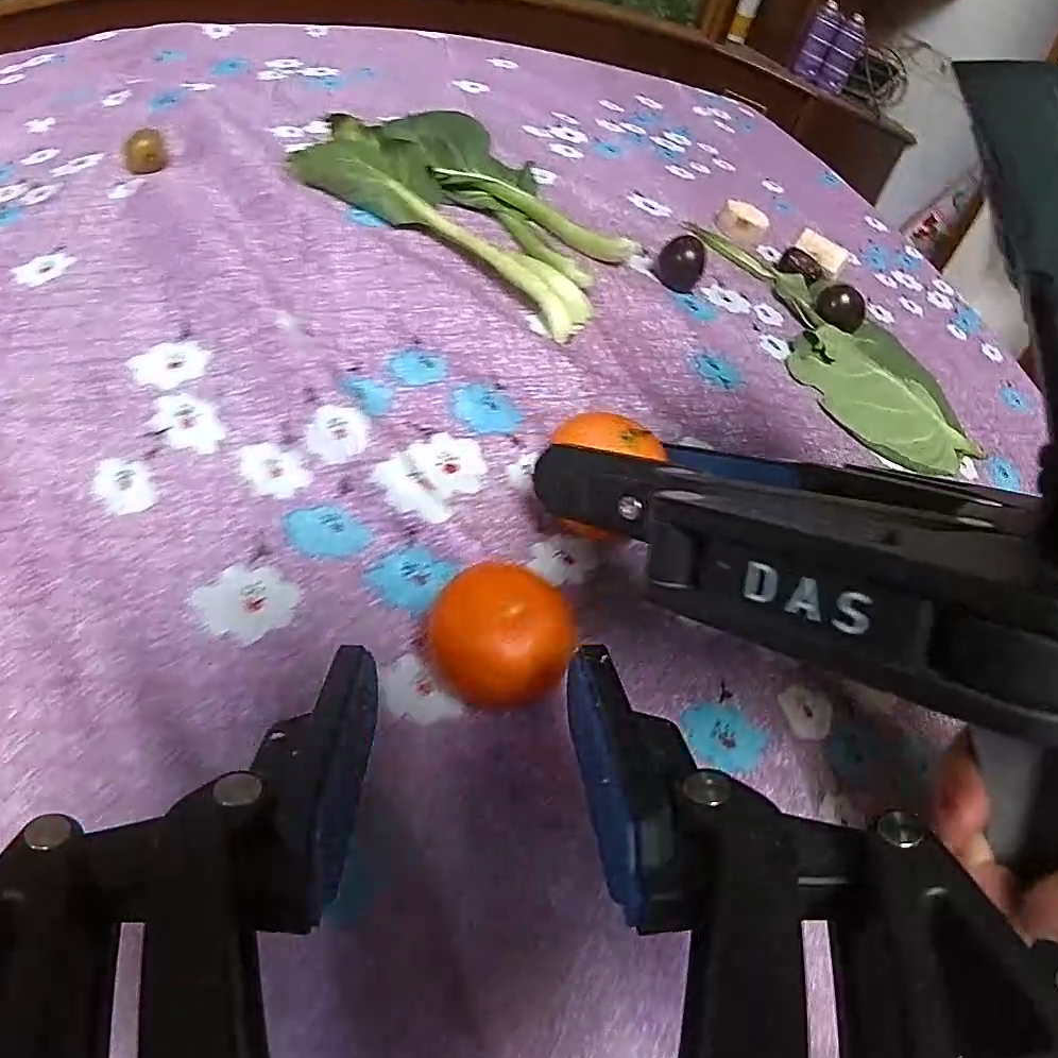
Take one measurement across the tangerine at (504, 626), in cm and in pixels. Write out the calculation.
Actual size ~ 3.3 cm
Opposite edges: (460, 697), (538, 575)
Size in pixels = sqrt((538 - 460)**2 + (697 - 575)**2) = 145 px
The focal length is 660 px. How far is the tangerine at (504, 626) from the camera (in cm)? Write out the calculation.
Depth = focal length * actual size / size in pixels = 660 * 3.3 / 145 = 15.0 cm
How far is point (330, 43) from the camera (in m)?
0.446
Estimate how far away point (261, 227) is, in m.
0.253
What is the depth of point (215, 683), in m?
0.140
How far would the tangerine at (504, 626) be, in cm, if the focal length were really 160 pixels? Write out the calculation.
Depth = focal length * actual size / size in pixels = 160 * 3.3 / 145 = 3.6 cm
